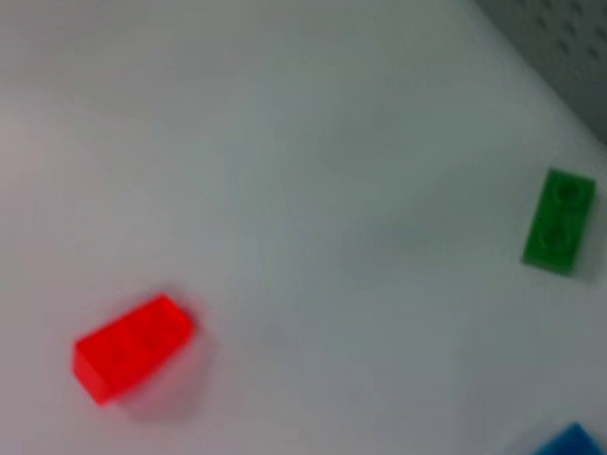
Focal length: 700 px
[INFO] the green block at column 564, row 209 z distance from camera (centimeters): 22.8
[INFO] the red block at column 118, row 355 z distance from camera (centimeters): 21.3
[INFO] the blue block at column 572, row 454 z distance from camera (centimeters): 20.9
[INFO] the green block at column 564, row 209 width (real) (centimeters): 1.6
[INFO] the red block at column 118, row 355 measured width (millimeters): 20
